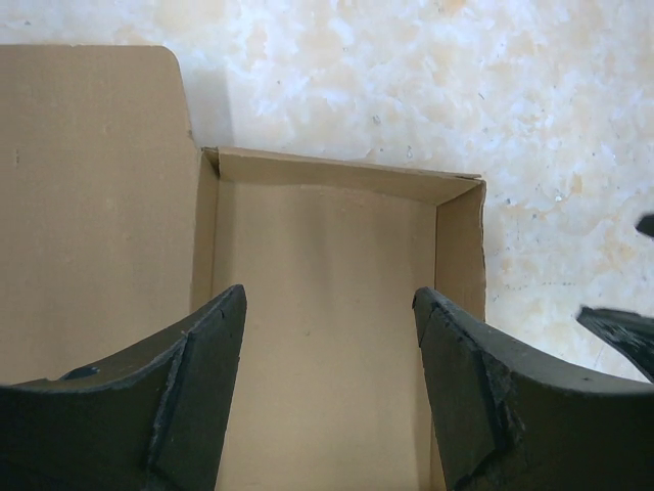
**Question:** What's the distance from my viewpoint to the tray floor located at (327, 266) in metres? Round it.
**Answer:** About 0.31 m.

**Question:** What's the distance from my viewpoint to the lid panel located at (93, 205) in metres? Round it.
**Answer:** About 0.25 m.

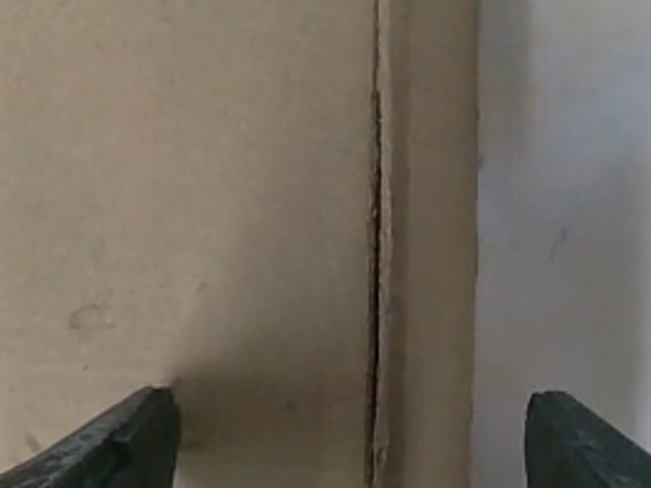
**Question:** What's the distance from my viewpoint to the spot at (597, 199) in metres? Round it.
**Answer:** About 0.18 m.

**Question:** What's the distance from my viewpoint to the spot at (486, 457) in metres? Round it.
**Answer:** About 0.19 m.

